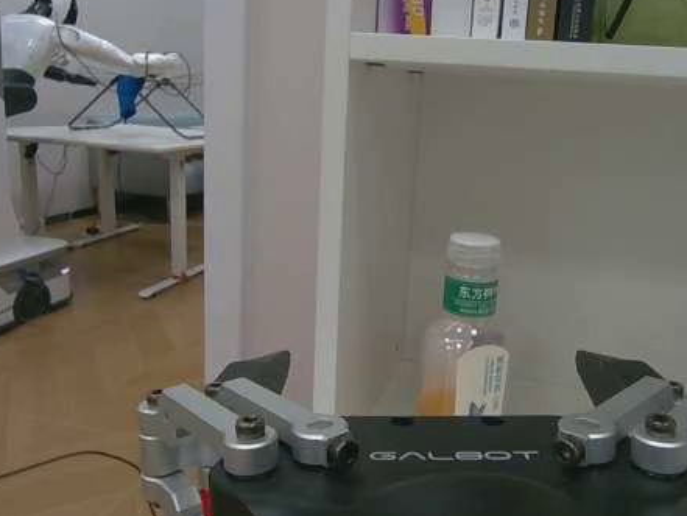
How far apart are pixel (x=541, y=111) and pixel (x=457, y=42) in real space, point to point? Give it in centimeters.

About 24.0 centimetres.

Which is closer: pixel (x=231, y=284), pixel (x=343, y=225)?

Pixel (x=343, y=225).

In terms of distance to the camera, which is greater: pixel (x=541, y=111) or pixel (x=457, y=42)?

Pixel (x=541, y=111).

